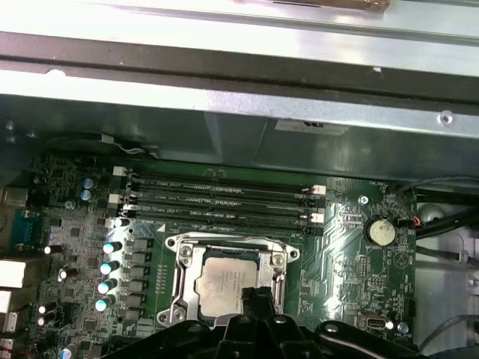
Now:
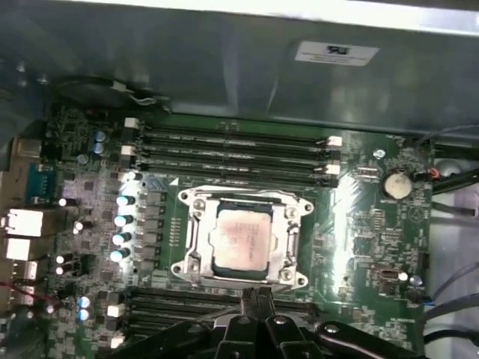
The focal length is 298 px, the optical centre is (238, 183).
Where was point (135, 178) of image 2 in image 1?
[122, 224]
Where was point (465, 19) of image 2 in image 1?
[426, 118]
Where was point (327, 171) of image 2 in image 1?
[312, 219]
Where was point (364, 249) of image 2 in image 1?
[351, 296]
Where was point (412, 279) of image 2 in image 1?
[399, 326]
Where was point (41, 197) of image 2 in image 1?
[26, 244]
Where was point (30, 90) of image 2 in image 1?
[18, 144]
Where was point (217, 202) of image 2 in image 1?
[203, 249]
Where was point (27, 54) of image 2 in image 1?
[16, 116]
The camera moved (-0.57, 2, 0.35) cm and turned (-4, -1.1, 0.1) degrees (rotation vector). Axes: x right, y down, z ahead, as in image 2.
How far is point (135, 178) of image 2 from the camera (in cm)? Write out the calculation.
In image 1: (122, 224)
Lens distortion: small
Without the rotation = (122, 224) rotated by (4, 1.1, -0.1) degrees = (129, 203)
Disparity in y = 203 - 178 = 25 px
Pixels from centre = 203 - 183 = 20 px
Depth = (focal length * move down - pixels from centre * move ahead) / disparity = (298 * 2 - 20 * 0.35) / 25 = (596 - 7) / 25 = 589 / 25 = 23.6 cm
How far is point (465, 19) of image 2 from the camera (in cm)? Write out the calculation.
In image 1: (426, 118)
Lens distortion: small
Without the rotation = (426, 118) rotated by (4, 1.1, -0.1) degrees = (437, 95)
Disparity in y = 95 - 19 = 76 px
Pixels from centre = 95 - 183 = -88 px
Depth = (focal length * move down - pixels from centre * move ahead) / disparity = (298 * 2 - (-88) * 0.35) / 76 = (596 - (-30.8)) / 76 = 626.8 / 76 = 8.2 cm
